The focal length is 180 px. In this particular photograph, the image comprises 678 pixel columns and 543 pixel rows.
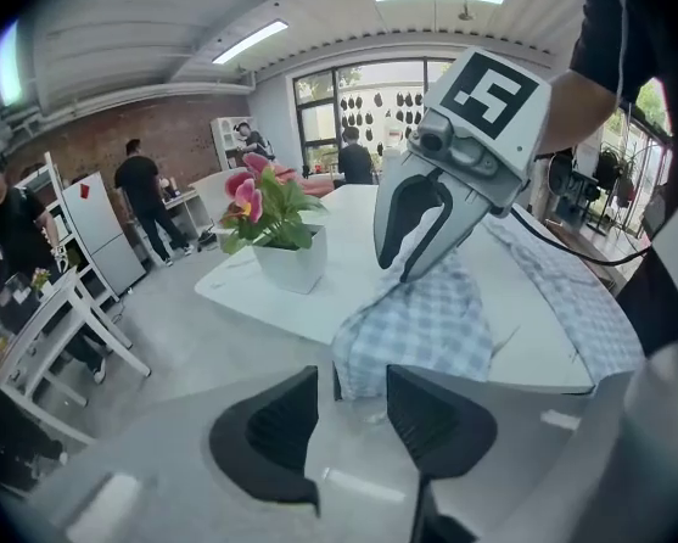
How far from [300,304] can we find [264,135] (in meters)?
4.836

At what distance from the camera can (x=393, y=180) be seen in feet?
0.519

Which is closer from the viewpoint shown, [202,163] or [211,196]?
[211,196]

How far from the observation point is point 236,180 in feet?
0.559

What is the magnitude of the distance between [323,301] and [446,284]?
15.1 cm

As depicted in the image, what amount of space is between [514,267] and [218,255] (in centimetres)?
256.3

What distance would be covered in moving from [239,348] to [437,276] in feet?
3.840

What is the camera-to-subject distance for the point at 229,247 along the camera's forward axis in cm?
19.1

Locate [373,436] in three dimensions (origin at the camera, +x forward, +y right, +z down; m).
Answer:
(0.587, 0.131, 0.674)

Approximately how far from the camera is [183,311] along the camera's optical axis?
1.311 metres

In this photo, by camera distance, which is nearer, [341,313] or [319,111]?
[341,313]

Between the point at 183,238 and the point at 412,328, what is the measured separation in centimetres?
308.7

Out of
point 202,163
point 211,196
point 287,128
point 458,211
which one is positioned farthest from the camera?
point 287,128

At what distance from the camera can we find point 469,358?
0.410 ft

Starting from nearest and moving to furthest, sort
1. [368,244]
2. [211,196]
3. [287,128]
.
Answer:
1. [368,244]
2. [211,196]
3. [287,128]

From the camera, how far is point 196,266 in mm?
1909

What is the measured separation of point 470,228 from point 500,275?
16.3 centimetres

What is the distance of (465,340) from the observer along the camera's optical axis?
0.448 feet

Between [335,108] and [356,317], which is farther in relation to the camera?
[335,108]

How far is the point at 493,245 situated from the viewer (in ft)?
0.920

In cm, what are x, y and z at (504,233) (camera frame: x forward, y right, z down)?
(29.1, 33.7, -8.1)

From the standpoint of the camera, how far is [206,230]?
8.392 ft

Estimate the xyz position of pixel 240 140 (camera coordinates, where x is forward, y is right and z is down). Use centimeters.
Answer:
(308.2, -203.8, -267.7)
